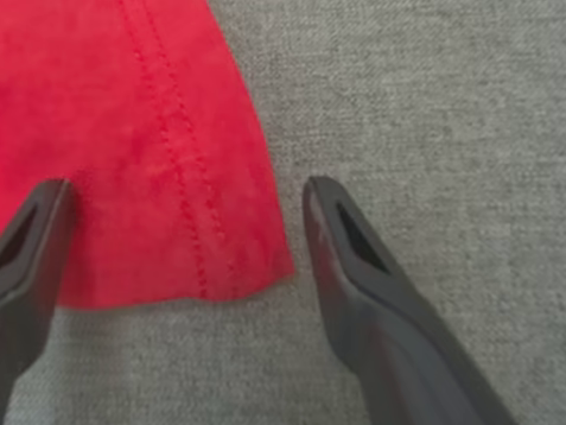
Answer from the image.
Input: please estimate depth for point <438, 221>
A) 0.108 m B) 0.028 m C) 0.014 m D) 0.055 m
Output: A
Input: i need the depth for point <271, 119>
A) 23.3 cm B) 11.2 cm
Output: B
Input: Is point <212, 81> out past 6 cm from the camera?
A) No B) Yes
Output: B
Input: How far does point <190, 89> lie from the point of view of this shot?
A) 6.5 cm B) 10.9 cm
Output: B
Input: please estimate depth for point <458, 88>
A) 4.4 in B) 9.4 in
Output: A
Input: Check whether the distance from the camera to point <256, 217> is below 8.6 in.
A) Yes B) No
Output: A
